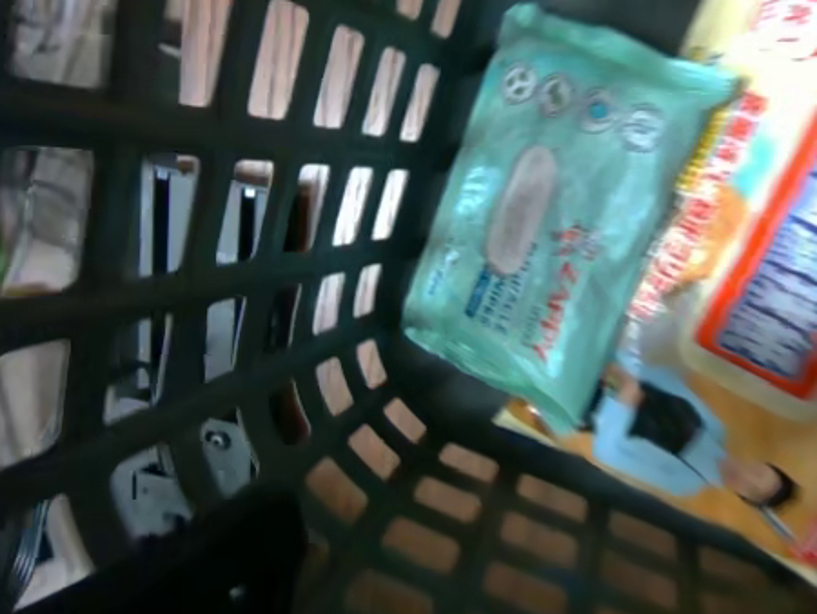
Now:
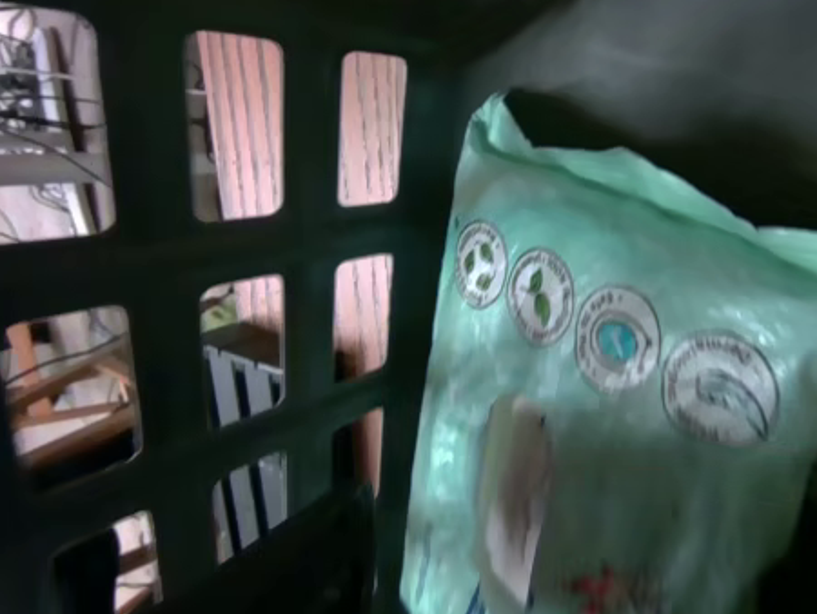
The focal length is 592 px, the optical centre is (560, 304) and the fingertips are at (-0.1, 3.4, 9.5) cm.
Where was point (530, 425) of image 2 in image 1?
[543, 156]
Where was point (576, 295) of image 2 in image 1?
[578, 92]
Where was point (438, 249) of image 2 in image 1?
[468, 81]
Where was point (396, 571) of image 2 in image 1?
[396, 286]
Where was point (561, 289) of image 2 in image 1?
[569, 90]
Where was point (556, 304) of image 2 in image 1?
[566, 97]
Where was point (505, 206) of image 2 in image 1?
[535, 54]
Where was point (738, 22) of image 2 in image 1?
out of view
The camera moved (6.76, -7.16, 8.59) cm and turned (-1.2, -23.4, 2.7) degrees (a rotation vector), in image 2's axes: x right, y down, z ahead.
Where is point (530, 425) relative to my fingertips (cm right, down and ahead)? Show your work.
Same point in image 1: (543, 156)
Lens distortion: small
Corrected for the turn = (543, 156) rotated by (1.2, 23.4, -2.7) degrees = (789, 126)
Disparity in y = 126 - 425 = -299 px
Pixels from centre = 126 - 304 = -178 px
Depth = (focal length · move down - pixels from centre · move ahead) / disparity = (592 · (-7.16) - (-178) · 8.59) / (-299) = (-4238.72 - (-1529.02)) / (-299) = -2709.7 / (-299) = 9.1 cm
Right of the camera = (x - centre x) · depth / focal length = (530 - 560) · 9.1 / 592 = -0.5 cm
Down from the camera = (y - centre y) · depth / focal length = (425 - 304) · 9.1 / 592 = 1.9 cm
From the fingertips = (right, down, depth) - fingertips = (-0.5, 1.9, 9.1) - (-0.1, 3.4, 9.5) = (-0.4, -1.5, -0.4) cm
Between the fingers? maybe
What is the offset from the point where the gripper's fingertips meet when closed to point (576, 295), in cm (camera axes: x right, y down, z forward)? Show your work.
Same point in image 1: (578, 92)
Lens distortion: small
Corrected for the turn = (578, 92) rotated by (1.2, 23.4, -2.7) degrees = (827, 49)
Disparity in x = 827 - 576 = 251 px
Pixels from centre = 827 - 560 = 267 px
Depth = (focal length · move right - pixels from centre · move ahead) / disparity = (592 · 6.76 - 267 · 8.59) / 251 = (4001.92 - 2293.53) / 251 = 1708.39 / 251 = 6.8 cm
Right of the camera = (x - centre x) · depth / focal length = (576 - 560) · 6.8 / 592 = 0.2 cm
Down from the camera = (y - centre y) · depth / focal length = (295 - 304) · 6.8 / 592 = -0.1 cm
From the fingertips = (right, down, depth) - fingertips = (0.2, -0.1, 6.8) - (-0.1, 3.4, 9.5) = (0.3, -3.5, -2.7) cm
Between the fingers? no
